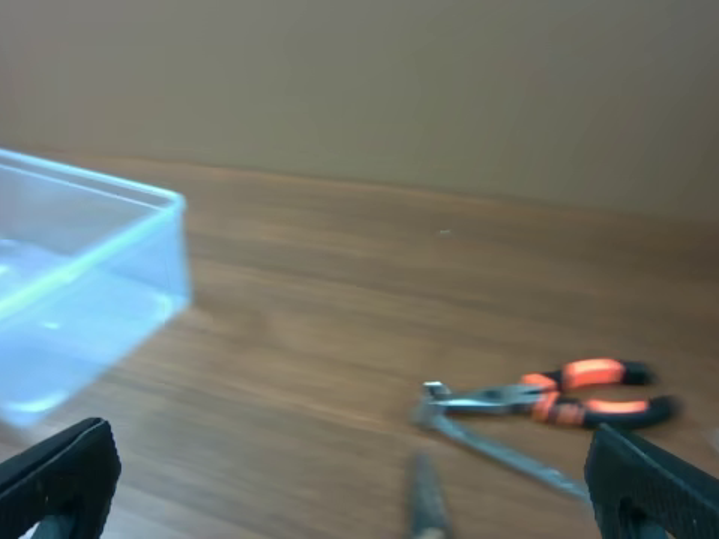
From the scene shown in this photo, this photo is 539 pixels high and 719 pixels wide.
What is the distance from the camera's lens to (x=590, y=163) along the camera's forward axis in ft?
1.824

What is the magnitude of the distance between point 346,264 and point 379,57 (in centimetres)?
25.5

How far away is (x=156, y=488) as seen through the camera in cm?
27.8

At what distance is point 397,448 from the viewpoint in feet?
0.987

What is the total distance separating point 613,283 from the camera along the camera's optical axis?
44.7 cm

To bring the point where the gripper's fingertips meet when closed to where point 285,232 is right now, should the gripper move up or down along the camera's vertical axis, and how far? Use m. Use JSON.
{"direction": "up", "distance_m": 0.075}

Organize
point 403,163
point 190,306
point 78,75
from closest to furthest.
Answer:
point 190,306 → point 403,163 → point 78,75

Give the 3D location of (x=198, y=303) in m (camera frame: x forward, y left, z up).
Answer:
(0.425, 0.142, -0.030)

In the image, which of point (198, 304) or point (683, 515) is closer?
point (683, 515)

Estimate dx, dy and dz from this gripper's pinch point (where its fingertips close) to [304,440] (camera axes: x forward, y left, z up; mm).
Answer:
(212, 33, -74)

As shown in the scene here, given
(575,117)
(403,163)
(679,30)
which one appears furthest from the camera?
(403,163)

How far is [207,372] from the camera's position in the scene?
0.355m

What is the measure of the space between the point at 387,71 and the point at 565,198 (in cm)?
26.0

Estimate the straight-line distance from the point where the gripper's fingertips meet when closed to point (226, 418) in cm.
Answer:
24.9

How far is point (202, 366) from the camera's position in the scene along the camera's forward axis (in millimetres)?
361

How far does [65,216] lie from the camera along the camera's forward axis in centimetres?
45.4

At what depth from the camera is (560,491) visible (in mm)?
276

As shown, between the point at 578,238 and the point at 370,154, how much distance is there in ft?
0.885

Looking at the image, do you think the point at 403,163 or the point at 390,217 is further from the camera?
the point at 403,163

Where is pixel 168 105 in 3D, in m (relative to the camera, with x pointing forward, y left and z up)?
(0.669, 0.266, 0.229)

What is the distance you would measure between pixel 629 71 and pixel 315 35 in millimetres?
343

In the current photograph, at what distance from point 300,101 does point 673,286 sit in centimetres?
46.0

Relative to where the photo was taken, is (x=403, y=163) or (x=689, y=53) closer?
(x=689, y=53)

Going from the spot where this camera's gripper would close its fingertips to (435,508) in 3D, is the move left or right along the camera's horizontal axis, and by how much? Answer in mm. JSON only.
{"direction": "right", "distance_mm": 43}

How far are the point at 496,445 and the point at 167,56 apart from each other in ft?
2.007

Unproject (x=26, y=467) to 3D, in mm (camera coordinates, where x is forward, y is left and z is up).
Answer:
(70, 49, -29)

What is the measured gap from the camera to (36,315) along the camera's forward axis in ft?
0.939
